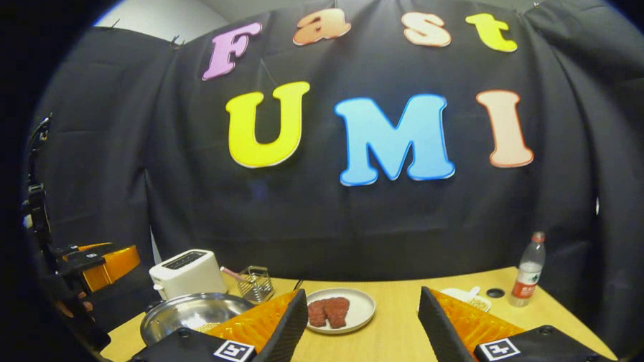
Q: Find the distance between point (x=518, y=248) and the camera. No need to be exact.
A: 55cm.
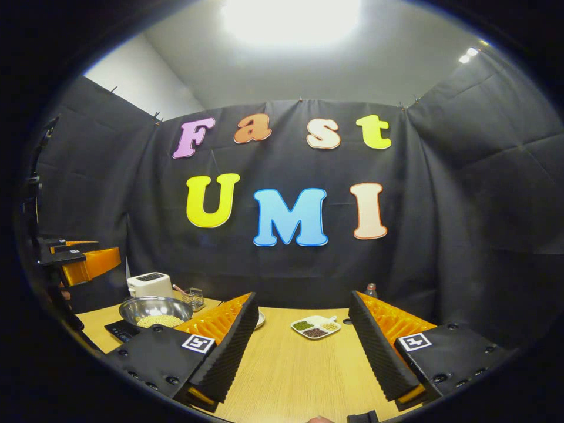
Q: Find the distance between point (x=403, y=251) and the camera. No need to be exact.
A: 75cm.
